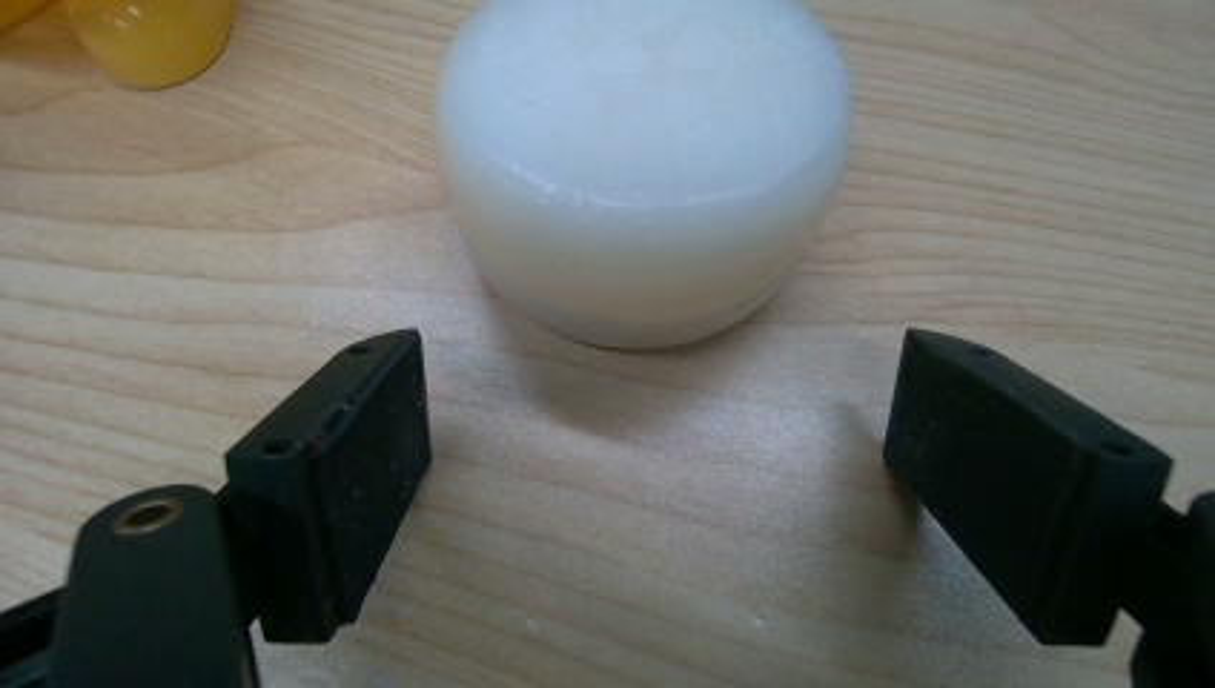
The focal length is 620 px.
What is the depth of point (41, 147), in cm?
13.4
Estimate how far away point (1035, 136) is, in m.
0.136
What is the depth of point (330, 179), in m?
0.130
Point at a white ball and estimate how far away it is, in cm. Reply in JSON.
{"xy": [643, 116], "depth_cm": 8.6}
